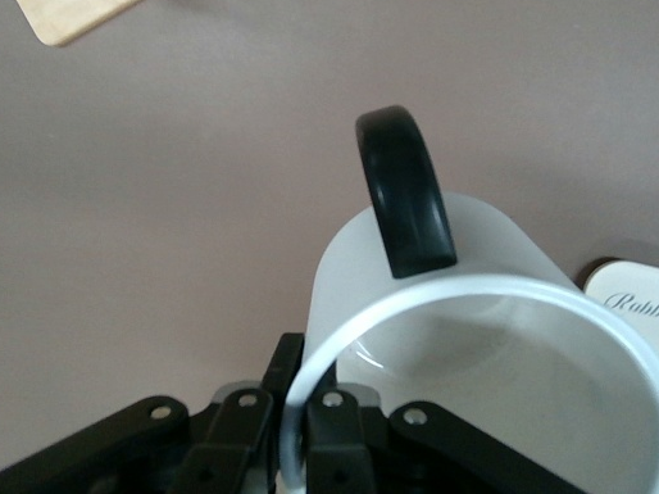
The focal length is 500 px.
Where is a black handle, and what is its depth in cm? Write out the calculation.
Position in the image: (404, 191)
Endpoints: (384, 108), (424, 271)
Size in pixels = √((424 - 384)² + (271 - 108)²) = 168 px
Actual size ≈ 4.2 cm
Distance = focal length × actual size / size in pixels = 500 × 4.2 / 168 = 12.5 cm
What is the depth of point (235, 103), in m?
0.497
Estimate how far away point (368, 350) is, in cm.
20.4
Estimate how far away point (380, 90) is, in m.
0.486
